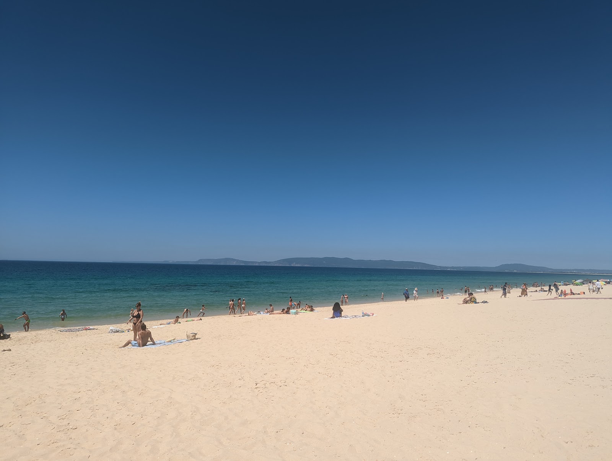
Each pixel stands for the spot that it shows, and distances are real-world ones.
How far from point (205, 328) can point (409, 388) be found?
11880mm

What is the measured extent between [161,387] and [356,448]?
467 cm

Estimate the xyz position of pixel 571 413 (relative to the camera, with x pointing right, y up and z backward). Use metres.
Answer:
(4.69, -3.23, -5.54)

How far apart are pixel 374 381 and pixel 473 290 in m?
57.3

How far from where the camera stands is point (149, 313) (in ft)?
78.9

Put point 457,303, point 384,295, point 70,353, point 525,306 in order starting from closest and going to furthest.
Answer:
point 70,353, point 525,306, point 457,303, point 384,295

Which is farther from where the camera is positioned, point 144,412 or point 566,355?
point 566,355

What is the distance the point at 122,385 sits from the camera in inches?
283

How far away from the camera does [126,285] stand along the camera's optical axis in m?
47.3

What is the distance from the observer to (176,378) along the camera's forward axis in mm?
7684

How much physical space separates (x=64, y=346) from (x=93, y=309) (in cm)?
1525

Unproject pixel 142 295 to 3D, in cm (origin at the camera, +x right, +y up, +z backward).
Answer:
(-1829, -728, -3509)

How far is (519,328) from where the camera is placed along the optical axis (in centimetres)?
1297

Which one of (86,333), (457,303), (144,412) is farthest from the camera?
(457,303)

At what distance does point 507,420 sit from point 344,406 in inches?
110

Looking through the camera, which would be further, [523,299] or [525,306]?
[523,299]

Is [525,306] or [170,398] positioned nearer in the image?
[170,398]

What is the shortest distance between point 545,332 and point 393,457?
10.9m

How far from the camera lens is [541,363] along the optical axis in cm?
822

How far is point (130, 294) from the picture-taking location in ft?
117

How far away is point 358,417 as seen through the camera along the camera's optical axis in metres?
5.59

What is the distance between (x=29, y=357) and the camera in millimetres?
10062

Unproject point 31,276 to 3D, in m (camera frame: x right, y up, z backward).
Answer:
(-52.89, -8.78, -60.53)
